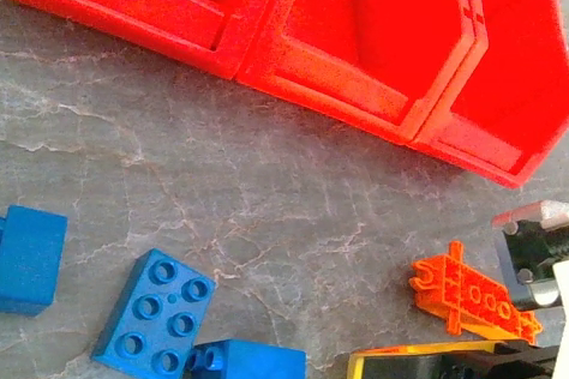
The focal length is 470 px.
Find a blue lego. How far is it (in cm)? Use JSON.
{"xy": [22, 245], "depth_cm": 15.5}
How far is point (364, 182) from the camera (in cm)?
30.0
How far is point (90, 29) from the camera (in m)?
0.22
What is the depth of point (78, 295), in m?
0.19
